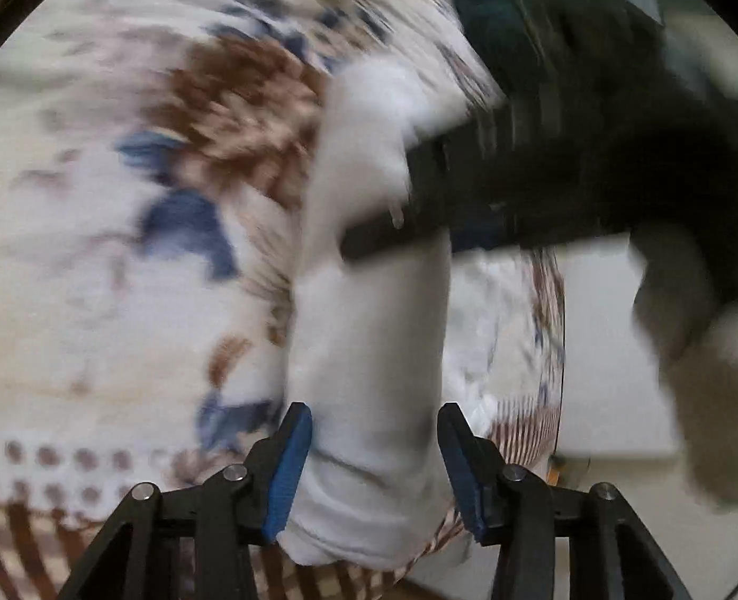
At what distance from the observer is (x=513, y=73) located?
0.53 m

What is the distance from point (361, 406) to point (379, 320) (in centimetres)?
3.5

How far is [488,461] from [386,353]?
59mm

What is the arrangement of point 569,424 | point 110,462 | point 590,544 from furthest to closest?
point 569,424
point 110,462
point 590,544

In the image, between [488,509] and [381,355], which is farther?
[381,355]

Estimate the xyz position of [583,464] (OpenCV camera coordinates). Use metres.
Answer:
(0.677, 0.499, 0.745)

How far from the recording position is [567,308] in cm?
82.7

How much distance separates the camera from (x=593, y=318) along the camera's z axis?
0.77 meters

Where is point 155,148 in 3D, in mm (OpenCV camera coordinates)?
(-120, -89, 138)

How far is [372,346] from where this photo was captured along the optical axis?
0.13 metres

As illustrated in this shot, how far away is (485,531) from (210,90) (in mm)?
255

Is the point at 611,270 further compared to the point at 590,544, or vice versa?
the point at 611,270

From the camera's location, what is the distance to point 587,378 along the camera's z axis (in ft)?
2.44

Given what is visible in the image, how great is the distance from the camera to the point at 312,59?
0.722 feet

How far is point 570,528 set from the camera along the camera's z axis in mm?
55

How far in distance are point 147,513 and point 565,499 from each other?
0.11m

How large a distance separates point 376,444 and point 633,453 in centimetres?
93.4

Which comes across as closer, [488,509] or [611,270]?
[488,509]

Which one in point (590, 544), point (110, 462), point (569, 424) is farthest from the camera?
point (569, 424)

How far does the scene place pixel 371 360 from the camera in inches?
4.95

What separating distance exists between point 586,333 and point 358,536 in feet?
2.99

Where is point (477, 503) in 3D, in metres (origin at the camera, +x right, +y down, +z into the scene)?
(0.028, 0.051, 0.066)

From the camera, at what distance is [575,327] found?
0.80m
